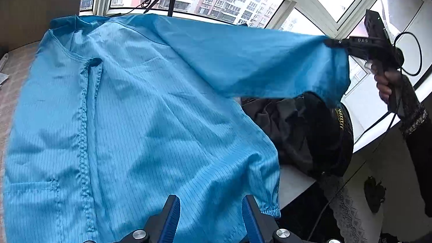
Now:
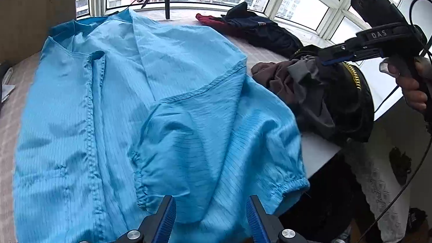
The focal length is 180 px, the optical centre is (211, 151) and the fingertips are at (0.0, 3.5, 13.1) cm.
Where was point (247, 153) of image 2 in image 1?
[228, 182]
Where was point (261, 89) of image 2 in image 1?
[249, 122]
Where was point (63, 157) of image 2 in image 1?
[56, 169]
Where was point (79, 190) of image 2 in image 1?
[71, 206]
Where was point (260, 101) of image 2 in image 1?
[246, 134]
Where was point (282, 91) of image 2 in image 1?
[268, 126]
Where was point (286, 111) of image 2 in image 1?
[269, 146]
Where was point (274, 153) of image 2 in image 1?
[253, 184]
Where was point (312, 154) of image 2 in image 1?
[288, 186]
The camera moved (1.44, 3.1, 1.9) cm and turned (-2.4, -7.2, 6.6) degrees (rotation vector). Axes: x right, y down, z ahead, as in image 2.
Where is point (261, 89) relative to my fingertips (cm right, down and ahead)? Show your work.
In image 1: (249, 122)
Lens distortion: too large to triangulate
Depth by eye ≈ 29.0 cm
Right of the camera ≈ 8.8 cm
Down from the camera ≈ -10.8 cm
Offset = (right, down, depth) - fingertips = (8.8, -10.8, 29.0) - (0.0, 3.5, 13.1) = (8.8, -14.3, 15.9) cm
Would the fingertips close on that exact spot? no
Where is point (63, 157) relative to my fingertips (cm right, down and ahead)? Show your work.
In image 1: (56, 169)
Lens distortion: too large to triangulate
Depth by eye ≈ 17.3 cm
Right of the camera ≈ -18.9 cm
Down from the camera ≈ 0.7 cm
Offset = (right, down, depth) - fingertips = (-18.9, 0.7, 17.3) - (0.0, 3.5, 13.1) = (-18.9, -2.8, 4.2) cm
Would the fingertips close on that exact spot? no
